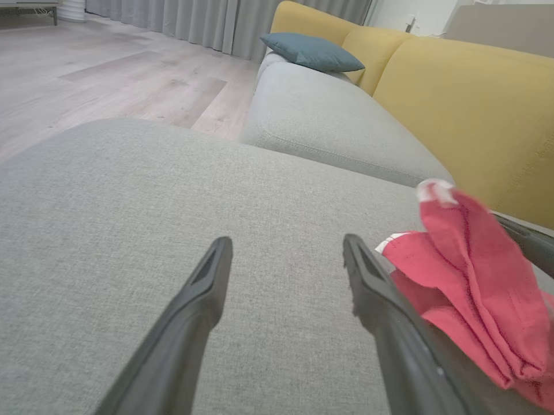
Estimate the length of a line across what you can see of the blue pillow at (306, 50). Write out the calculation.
Physical span ~ 66.0 cm
Endpoints: (262, 36), (364, 68)
Apparent span = sqrt((364 - 262)**2 + (68 - 36)**2) = 107 px
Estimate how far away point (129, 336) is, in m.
0.17
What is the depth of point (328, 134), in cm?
66.4
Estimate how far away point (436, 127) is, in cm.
93.3
